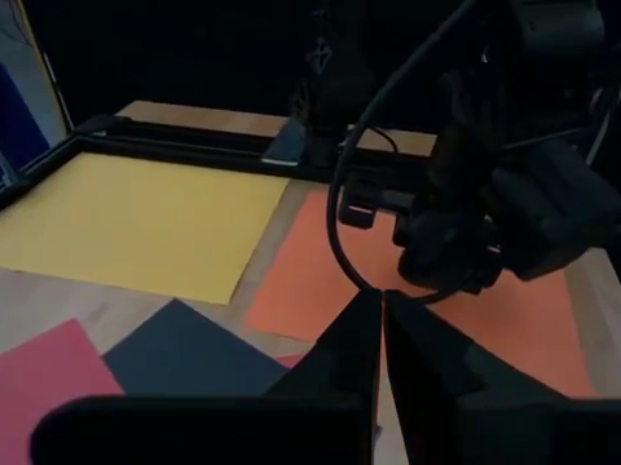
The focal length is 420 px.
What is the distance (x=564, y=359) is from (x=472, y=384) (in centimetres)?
37.2

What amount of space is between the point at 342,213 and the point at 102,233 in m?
0.29

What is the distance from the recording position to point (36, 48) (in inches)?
51.60

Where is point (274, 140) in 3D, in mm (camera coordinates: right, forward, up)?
(-50, 616, 134)

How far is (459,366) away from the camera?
6.3cm

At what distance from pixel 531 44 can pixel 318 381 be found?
0.24 metres

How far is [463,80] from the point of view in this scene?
10.45 inches

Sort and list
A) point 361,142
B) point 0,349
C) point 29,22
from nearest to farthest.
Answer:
point 0,349, point 361,142, point 29,22

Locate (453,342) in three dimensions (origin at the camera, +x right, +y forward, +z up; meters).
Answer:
(0.025, 0.072, -0.020)

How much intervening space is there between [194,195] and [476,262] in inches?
14.61

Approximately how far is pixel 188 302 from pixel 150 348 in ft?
0.18

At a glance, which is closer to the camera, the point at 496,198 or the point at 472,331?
the point at 496,198

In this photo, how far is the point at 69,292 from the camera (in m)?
0.43

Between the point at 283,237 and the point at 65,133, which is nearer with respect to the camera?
the point at 283,237

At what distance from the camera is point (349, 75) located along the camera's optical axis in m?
0.47

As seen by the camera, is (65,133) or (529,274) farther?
(65,133)

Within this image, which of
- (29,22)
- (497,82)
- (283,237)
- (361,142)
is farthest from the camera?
(29,22)

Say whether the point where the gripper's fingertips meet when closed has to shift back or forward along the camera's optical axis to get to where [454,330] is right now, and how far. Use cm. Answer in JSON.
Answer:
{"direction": "back", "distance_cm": 3.0}

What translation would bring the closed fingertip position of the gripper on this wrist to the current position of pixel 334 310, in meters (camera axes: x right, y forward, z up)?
(0.005, 0.296, -0.055)

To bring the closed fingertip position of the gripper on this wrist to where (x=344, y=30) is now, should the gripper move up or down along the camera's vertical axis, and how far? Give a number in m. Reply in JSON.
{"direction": "up", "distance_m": 0.235}

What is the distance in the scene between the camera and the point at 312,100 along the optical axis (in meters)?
0.51

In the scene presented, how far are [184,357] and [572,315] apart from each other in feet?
1.21

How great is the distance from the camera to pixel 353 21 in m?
0.43

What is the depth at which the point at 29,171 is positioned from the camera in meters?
0.57

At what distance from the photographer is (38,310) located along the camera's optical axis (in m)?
0.41

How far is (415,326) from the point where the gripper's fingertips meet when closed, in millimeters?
28

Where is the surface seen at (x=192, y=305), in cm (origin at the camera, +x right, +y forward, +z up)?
(-11.4, 41.4, -7.1)
